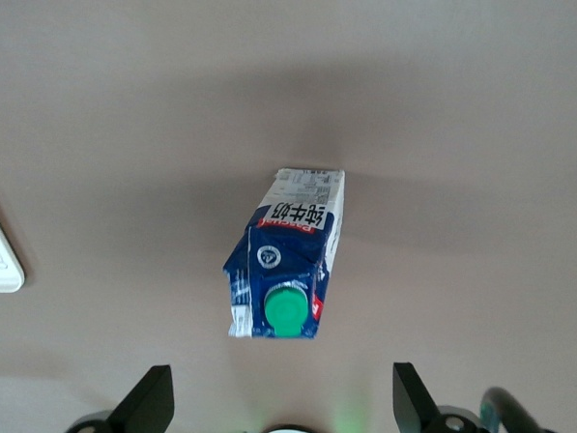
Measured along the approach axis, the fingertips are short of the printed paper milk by 11.1 cm.
